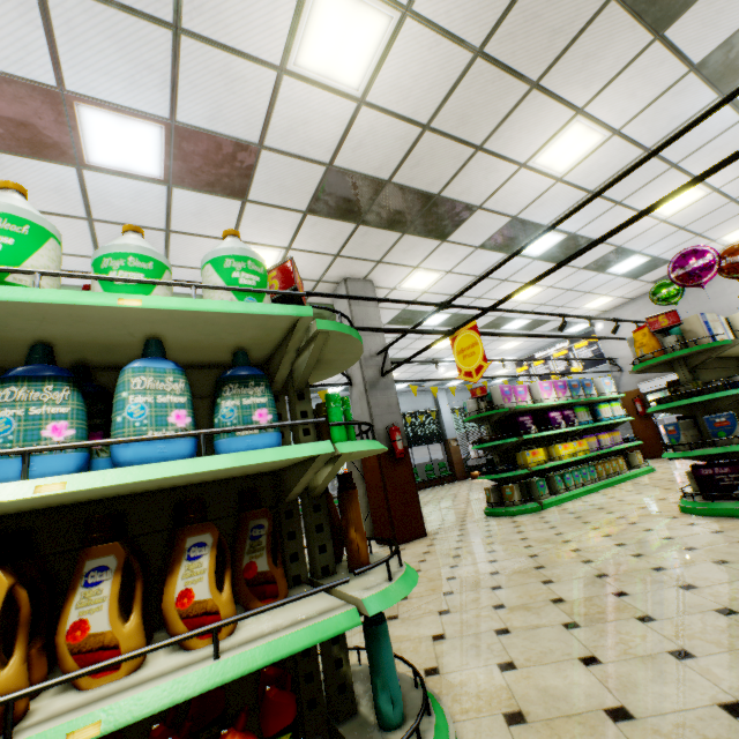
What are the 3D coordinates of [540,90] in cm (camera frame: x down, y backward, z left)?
(-321, -426, -198)

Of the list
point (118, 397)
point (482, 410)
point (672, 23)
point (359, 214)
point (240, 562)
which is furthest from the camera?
point (482, 410)

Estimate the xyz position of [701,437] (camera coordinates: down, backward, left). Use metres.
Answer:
(0.88, -4.83, -4.34)

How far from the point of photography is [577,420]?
27.2ft

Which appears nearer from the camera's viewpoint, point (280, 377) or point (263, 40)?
point (280, 377)

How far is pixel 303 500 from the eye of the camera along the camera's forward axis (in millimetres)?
1988

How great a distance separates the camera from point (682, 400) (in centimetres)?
451

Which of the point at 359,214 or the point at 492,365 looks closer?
the point at 359,214

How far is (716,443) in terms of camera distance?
430 centimetres

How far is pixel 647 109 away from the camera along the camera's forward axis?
4.80 m

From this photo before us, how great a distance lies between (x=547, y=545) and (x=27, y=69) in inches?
275

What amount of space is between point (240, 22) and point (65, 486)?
12.7 ft

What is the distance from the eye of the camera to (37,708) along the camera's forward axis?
3.33ft

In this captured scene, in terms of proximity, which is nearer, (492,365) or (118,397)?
(118,397)

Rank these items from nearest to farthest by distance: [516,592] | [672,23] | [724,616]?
1. [724,616]
2. [516,592]
3. [672,23]

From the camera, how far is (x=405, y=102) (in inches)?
161

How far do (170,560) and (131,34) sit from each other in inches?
160

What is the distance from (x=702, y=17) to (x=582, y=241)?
4239 millimetres

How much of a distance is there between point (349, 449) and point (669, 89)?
6.15m

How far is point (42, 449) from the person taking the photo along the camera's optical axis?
1.07m

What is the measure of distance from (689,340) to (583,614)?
147 inches

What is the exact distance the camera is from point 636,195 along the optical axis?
6.58m

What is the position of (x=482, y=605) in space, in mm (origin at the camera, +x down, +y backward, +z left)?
(1937, -3031, -924)
